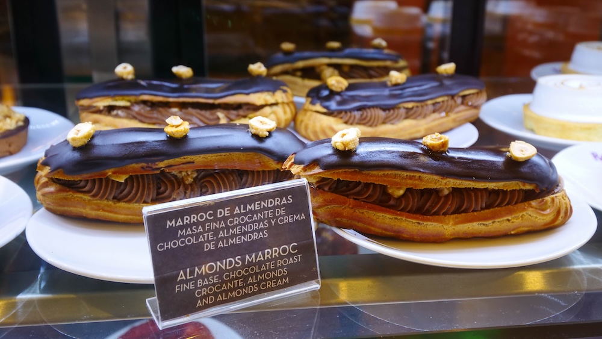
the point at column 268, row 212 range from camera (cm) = 37.7
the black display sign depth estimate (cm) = 37.3
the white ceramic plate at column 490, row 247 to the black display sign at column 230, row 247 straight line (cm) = 13.7
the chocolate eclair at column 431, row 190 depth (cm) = 42.9
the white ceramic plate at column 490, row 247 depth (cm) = 42.4
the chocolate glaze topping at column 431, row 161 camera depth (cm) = 41.2
